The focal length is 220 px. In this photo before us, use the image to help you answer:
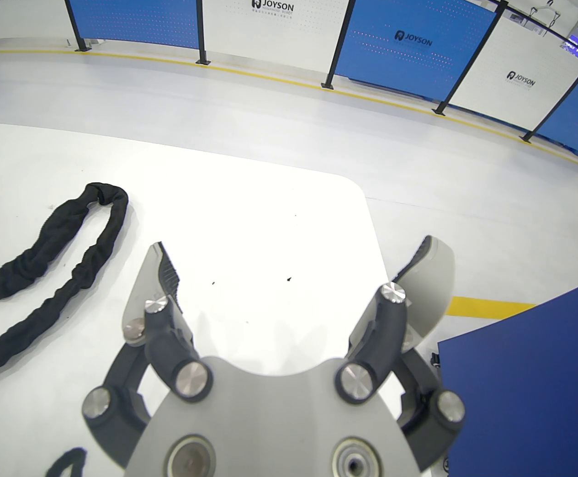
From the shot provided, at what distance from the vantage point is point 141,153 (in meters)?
0.365

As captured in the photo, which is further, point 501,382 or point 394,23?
point 394,23

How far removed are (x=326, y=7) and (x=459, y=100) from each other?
6.210 feet

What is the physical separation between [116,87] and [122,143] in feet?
6.974

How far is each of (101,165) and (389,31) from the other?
2.870 m

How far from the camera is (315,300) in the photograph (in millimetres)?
268

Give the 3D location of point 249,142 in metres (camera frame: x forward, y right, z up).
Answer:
(1.531, -0.298, 0.679)

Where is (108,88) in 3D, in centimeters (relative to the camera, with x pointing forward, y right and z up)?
(168.1, -155.2, 127.6)

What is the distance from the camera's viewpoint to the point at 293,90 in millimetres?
2201

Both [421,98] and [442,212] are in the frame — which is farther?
[421,98]

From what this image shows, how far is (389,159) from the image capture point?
1737 millimetres

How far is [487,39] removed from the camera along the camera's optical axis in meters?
2.009

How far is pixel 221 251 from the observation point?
283mm

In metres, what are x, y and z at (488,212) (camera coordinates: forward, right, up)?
(1.573, 1.451, 0.186)

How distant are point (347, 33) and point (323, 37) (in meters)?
0.238

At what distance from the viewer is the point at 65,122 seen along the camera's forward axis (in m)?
1.339

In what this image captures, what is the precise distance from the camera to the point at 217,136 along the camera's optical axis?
151.1 cm

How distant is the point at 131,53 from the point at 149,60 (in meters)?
0.314

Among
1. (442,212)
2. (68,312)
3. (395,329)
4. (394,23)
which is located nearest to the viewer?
(395,329)

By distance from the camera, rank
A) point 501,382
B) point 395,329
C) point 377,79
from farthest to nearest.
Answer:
point 377,79 > point 501,382 > point 395,329

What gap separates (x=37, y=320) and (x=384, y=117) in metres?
2.702

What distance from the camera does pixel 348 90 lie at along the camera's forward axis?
2.480m

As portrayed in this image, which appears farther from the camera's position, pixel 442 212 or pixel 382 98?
pixel 382 98
